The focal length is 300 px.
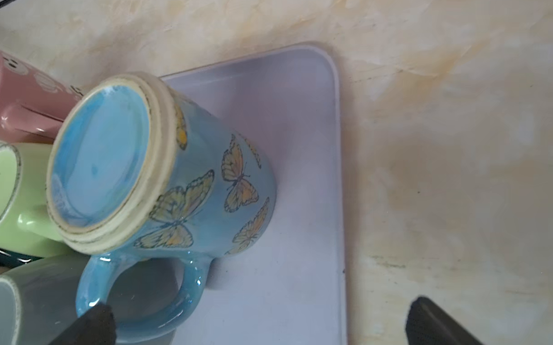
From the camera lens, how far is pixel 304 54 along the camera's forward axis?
23.8cm

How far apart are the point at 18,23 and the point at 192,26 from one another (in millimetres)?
408

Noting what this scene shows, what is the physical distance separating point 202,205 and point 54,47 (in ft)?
1.41

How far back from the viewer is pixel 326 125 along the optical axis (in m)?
0.22

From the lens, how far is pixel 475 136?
188mm

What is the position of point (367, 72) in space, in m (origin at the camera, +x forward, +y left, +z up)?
(0.222, -0.066, 0.069)

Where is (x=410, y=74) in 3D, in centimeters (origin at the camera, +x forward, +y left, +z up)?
(21.0, -9.2, 6.4)

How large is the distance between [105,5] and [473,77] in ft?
1.42

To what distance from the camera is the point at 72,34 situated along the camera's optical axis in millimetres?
404

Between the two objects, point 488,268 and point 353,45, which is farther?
point 353,45

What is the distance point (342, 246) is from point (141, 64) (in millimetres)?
280

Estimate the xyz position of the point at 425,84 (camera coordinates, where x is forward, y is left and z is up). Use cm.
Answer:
(20.5, -9.9, 5.6)

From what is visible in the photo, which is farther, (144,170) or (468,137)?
(468,137)

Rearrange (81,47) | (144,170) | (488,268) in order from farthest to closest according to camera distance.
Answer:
1. (81,47)
2. (488,268)
3. (144,170)

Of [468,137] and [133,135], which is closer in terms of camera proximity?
[133,135]

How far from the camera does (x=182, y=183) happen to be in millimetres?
135

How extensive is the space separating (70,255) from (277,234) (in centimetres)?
13.9

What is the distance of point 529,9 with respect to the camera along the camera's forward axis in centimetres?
19.1

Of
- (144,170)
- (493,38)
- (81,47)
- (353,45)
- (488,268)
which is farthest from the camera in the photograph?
(81,47)

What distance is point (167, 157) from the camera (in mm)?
127

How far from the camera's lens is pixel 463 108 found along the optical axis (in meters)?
0.19

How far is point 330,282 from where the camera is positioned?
19.9 cm

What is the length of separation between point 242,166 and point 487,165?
14.3 cm
